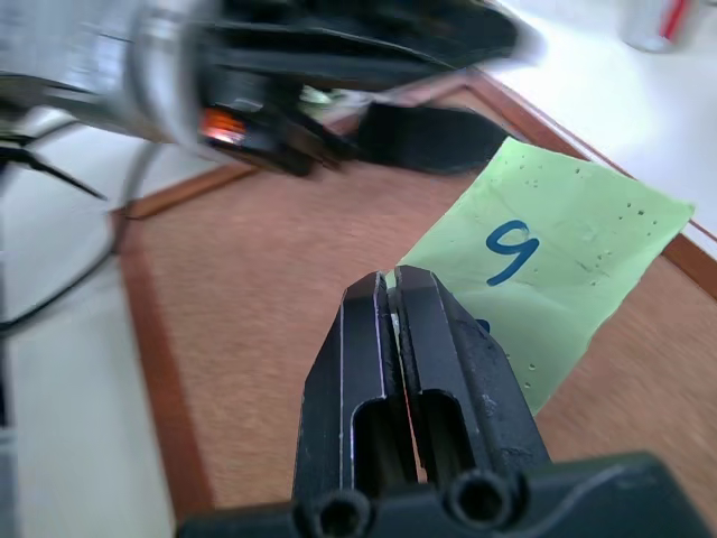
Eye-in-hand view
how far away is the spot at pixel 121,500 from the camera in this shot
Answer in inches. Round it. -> About 8 in
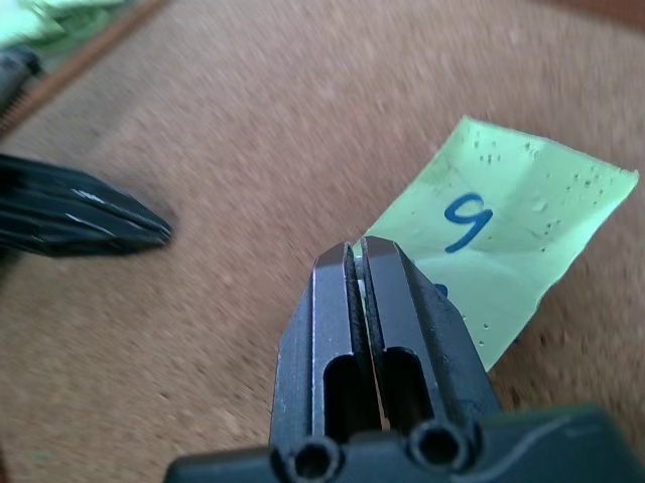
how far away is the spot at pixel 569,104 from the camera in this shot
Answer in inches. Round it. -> About 6 in
